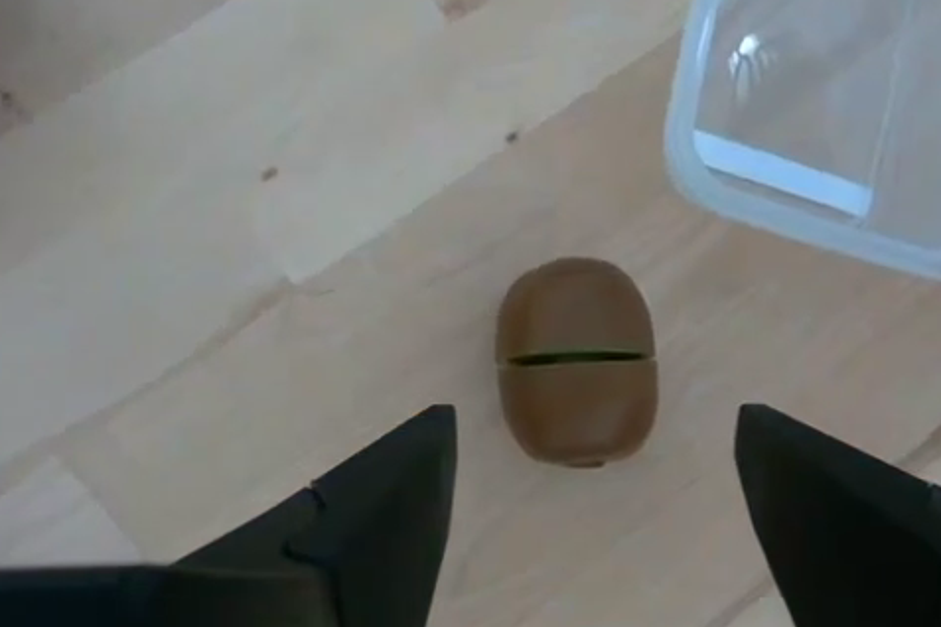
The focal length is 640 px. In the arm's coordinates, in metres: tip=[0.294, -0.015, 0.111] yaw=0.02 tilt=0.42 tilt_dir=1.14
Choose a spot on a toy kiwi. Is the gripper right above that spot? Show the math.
Toy kiwi: at (575, 348)
Going straight down, the gripper lands at: (527, 399)
Error right in the picture ≈ 0.013 m
Error up in the picture ≈ 0.016 m
Picture right, in the arm's axes = (cos(yaw), sin(yaw)) = (cos(0.02), sin(0.02)) = (1.000, 0.020)
Picture up, in the arm's axes = (-sin(yaw), cos(yaw)) = (-0.020, 1.000)
Move = error right × picture right + error up × picture up = 0.013 × (1.000, 0.020) + 0.016 × (-0.020, 1.000) = (0.013, 0.016) m
Target = tip + move = (0.294, -0.015) + (0.013, 0.016) = (0.307, 0.001) m
Length of the move = √(0.013² + 0.016²) = 0.021 m
Lined up (within 0.02 m)? 0.021 ≥ 0.02, so no
